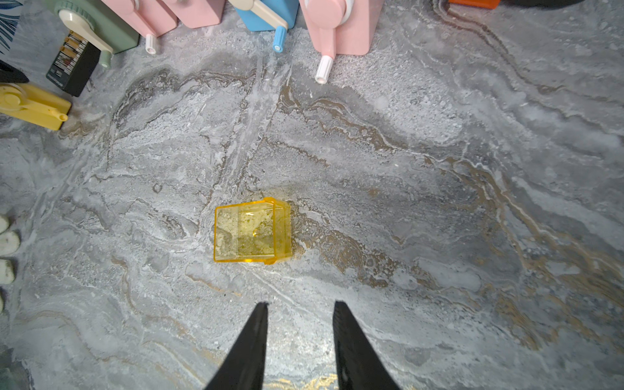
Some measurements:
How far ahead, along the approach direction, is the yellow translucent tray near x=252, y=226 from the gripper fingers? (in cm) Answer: 10.9
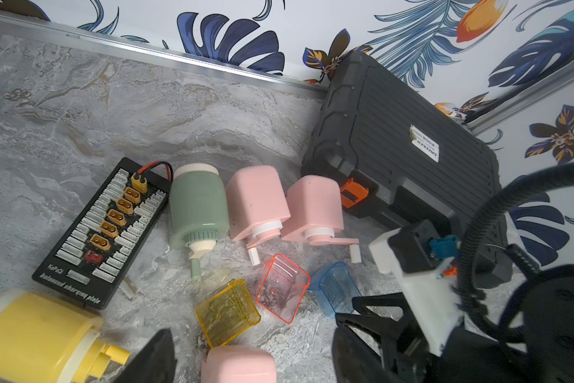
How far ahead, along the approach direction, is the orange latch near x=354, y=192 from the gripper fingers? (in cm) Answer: 25.9
